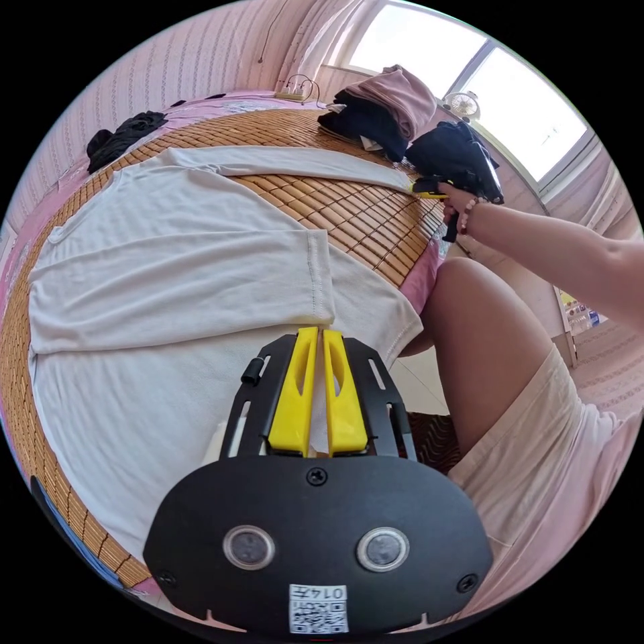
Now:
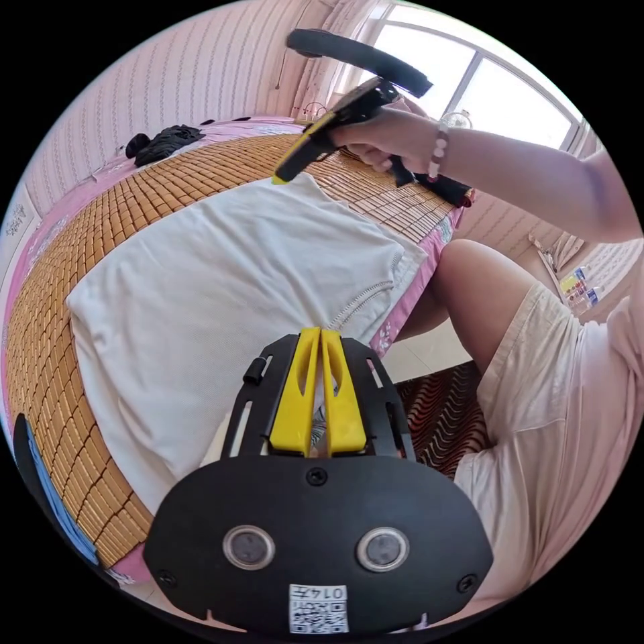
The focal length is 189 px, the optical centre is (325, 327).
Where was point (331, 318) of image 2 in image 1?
hidden
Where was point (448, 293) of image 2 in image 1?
[438, 335]
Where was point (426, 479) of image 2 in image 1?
on the gripper
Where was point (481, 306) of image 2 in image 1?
[475, 373]
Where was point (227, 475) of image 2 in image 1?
on the gripper
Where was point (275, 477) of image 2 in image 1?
on the gripper
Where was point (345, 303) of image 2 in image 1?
hidden
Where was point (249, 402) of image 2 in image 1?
on the gripper
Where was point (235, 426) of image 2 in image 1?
on the gripper
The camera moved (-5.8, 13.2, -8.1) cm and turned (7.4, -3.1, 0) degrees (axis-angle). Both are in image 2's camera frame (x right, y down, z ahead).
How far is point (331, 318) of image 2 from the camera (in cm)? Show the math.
Same point in image 1: hidden, so can't triangulate
Depth by eye ≈ 21.6 cm
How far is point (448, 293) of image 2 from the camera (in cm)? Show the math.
Same point in image 1: (438, 335)
Lens distortion: too large to triangulate
Depth by eye ≈ 37.9 cm
